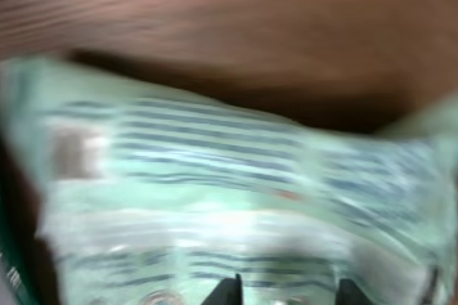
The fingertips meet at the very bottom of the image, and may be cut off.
how far to the pale green packet from the fingertips
Roughly is fine.
3 centimeters
